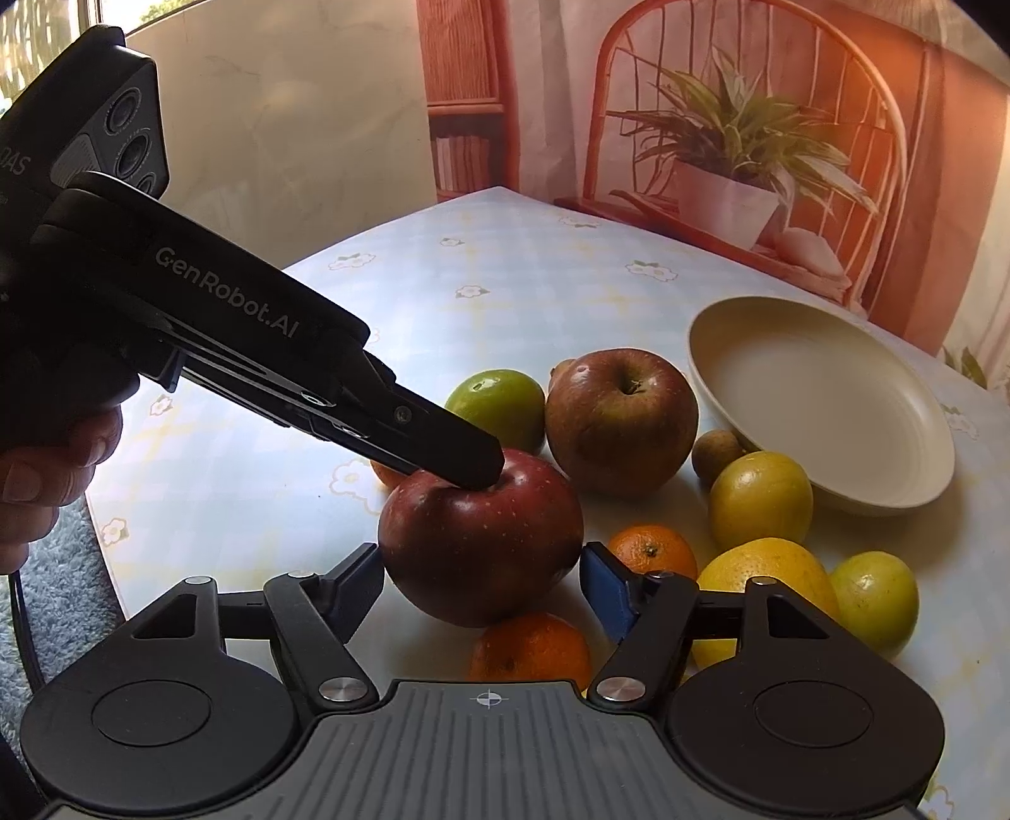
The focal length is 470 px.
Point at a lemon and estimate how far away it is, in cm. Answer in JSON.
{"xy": [791, 561], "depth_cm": 12.6}
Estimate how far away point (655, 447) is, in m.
0.174
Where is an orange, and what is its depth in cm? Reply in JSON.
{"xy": [530, 647], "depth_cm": 12.5}
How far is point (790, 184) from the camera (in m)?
0.388
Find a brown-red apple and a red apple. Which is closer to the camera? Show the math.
Brown-red apple: at (622, 419), depth: about 17.5 cm
Red apple: at (479, 545), depth: about 11.8 cm
Depths: 11.8 < 17.5
Closer to the camera: red apple
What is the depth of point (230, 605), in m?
0.079
